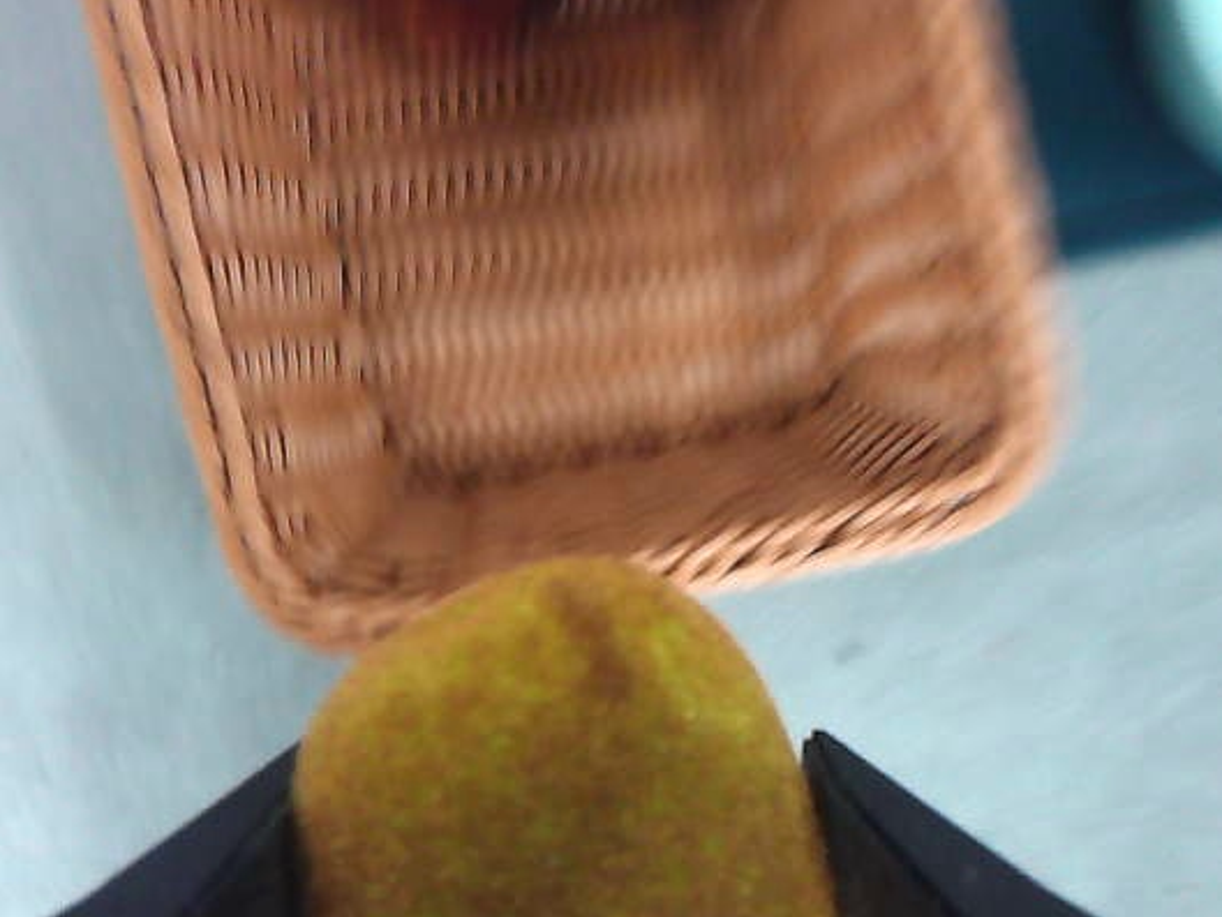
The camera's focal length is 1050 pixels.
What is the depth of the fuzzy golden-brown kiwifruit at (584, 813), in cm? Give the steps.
Real size ≈ 5.2 cm
Endpoints: (296, 813), (811, 813)
Apparent size = 811 − 296 = 515 px
Depth = focal length × real size ÷ apparent size = 1050 × 5.2 ÷ 515 = 10.6 cm
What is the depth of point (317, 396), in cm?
27.2
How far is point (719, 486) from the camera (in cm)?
27.0
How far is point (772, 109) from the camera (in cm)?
28.8
